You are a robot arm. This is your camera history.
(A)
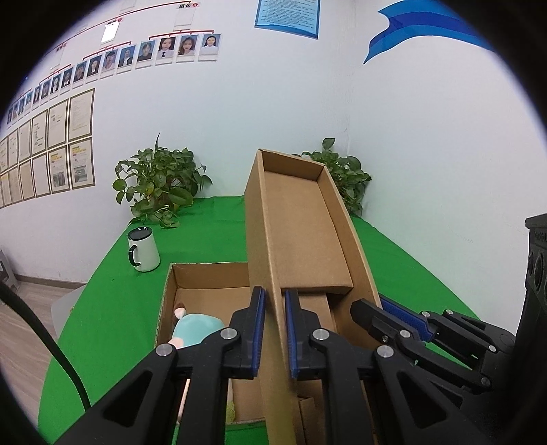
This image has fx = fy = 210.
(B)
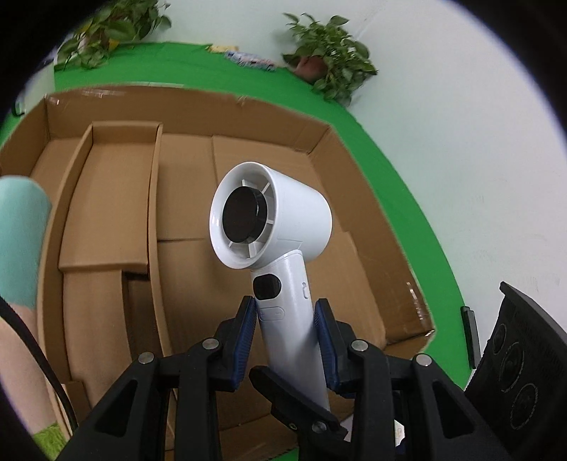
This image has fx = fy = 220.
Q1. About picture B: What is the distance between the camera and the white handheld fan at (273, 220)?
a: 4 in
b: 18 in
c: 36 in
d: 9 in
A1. a

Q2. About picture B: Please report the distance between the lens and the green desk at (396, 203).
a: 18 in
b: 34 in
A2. a

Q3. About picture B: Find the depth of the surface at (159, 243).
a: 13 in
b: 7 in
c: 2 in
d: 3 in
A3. b

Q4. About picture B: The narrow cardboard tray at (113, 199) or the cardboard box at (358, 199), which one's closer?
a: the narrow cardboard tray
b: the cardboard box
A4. a

